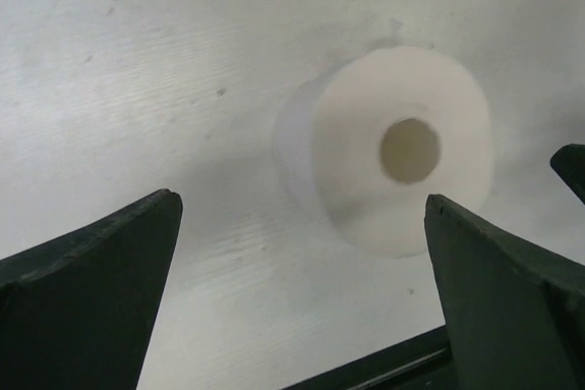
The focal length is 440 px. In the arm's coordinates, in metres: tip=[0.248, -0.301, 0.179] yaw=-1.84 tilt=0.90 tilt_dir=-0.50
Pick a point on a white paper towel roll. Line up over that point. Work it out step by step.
White paper towel roll: at (385, 124)
Spot straight below the gripper: (243, 170)
Error right in the picture ~ 0.060 m
Error up in the picture ~ 0.029 m
Picture right, in the arm's axes = (cos(yaw), sin(yaw)) = (cos(-1.84), sin(-1.84)) = (-0.266, -0.964)
Picture up, in the arm's axes = (-sin(yaw), cos(yaw)) = (0.964, -0.266)
Move = error right * picture right + error up * picture up = 0.060 * (-0.266, -0.964) + 0.029 * (0.964, -0.266) = (0.012, -0.066) m
Target = tip + move = (0.248, -0.301) + (0.012, -0.066) = (0.260, -0.367) m
Length of the move = sqrt(0.012**2 + (-0.066)**2) = 0.067 m
Already lined up (within 0.02 m)? 0.067 >= 0.02, so no
